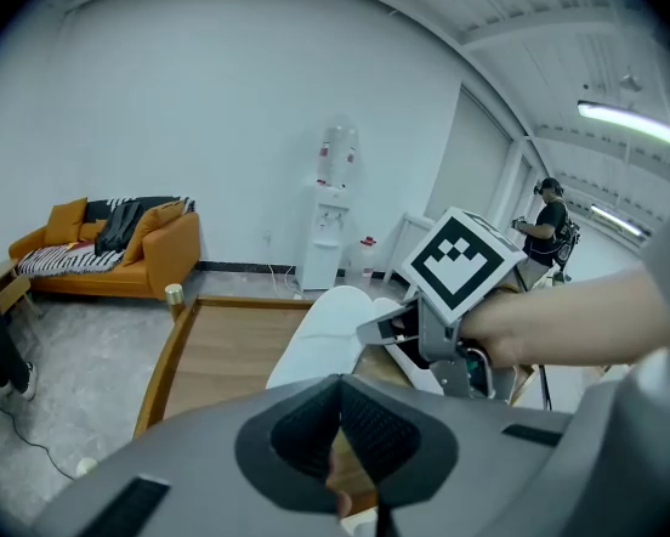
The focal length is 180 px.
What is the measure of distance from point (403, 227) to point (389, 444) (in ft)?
6.517

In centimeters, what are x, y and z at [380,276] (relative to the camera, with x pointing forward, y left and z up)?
(210.4, -53.2, -8.9)

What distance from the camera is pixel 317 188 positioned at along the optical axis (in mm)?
1224

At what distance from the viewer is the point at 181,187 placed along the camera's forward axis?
1140mm

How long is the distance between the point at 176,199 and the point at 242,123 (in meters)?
0.753

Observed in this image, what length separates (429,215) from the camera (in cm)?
193.1

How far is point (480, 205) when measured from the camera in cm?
212.8

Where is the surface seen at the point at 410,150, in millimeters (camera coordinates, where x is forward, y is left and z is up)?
(1499, -699, 1114)

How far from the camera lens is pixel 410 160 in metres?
1.548

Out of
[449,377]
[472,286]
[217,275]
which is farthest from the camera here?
[217,275]

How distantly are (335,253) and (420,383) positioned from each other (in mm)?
1311

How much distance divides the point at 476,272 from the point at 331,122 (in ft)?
5.304

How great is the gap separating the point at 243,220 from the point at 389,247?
1444 millimetres

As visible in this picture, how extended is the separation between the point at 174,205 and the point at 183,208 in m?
0.196

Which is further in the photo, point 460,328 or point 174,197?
point 174,197

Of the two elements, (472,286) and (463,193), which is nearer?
(472,286)

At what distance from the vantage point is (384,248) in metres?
1.922

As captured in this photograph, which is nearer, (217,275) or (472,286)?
(472,286)

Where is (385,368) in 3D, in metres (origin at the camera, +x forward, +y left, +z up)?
(0.237, -0.073, -0.144)

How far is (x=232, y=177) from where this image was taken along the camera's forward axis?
1241 mm

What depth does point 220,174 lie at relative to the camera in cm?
120.0

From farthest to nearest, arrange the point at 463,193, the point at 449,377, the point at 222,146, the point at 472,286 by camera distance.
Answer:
the point at 463,193 → the point at 222,146 → the point at 449,377 → the point at 472,286

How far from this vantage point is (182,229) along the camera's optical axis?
3.363 ft
